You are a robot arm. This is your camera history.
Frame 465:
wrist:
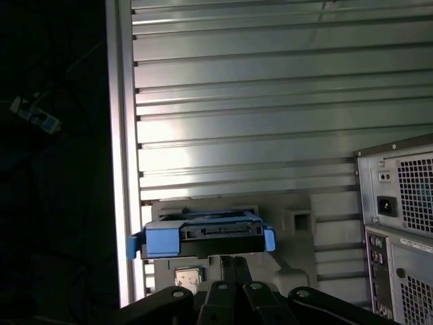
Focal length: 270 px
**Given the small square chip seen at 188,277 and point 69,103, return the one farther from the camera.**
point 69,103

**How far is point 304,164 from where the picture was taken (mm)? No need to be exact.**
375

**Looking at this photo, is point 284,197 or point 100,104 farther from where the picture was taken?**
point 100,104

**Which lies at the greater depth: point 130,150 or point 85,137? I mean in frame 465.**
point 85,137

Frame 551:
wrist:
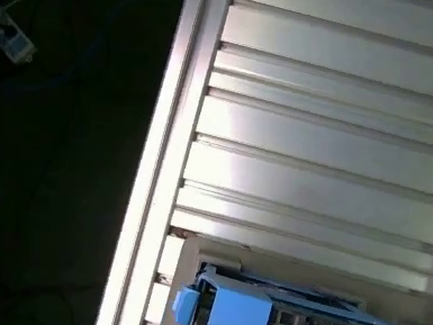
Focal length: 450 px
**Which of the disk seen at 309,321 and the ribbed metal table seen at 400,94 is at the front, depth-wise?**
disk

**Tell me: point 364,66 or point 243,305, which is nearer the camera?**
point 243,305

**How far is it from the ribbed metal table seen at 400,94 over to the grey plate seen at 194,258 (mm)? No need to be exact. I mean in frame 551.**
217

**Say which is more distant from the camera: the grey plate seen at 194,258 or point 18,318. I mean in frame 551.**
point 18,318

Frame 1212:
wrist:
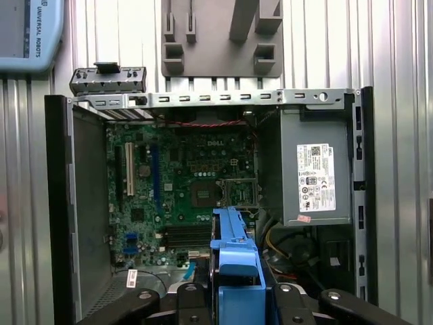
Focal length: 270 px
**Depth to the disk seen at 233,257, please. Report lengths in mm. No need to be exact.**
121

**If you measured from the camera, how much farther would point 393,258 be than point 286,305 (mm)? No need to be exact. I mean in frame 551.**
148

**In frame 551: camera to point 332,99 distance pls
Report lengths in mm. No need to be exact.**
374

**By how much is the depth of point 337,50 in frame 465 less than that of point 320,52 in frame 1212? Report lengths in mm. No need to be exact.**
85

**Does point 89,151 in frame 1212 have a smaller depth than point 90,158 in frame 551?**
Yes.

